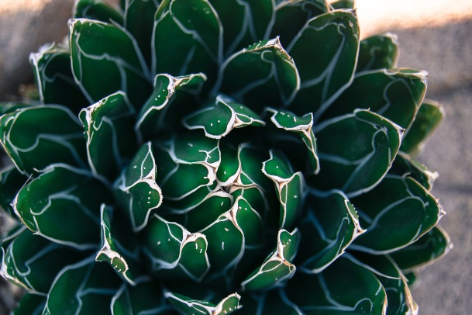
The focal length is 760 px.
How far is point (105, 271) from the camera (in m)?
0.523
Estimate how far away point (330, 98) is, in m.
0.520
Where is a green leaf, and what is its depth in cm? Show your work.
Pixel: (324, 58)
Endpoints: (304, 113), (341, 10)
Apparent size = sqrt((341 - 304)^2 + (113 - 10)^2) = 109 px
Actual size: about 7.4 cm
Distance from the camera = focal length * actual size / apparent size = 760 * 7.4 / 109 = 51.6 cm
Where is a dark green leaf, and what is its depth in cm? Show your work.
Pixel: (382, 95)
Endpoints: (324, 105), (425, 89)
Apparent size = sqrt((425 - 324)^2 + (105 - 89)^2) = 102 px
Actual size: about 6.9 cm
Distance from the camera = focal length * actual size / apparent size = 760 * 6.9 / 102 = 51.4 cm
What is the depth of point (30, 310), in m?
0.513
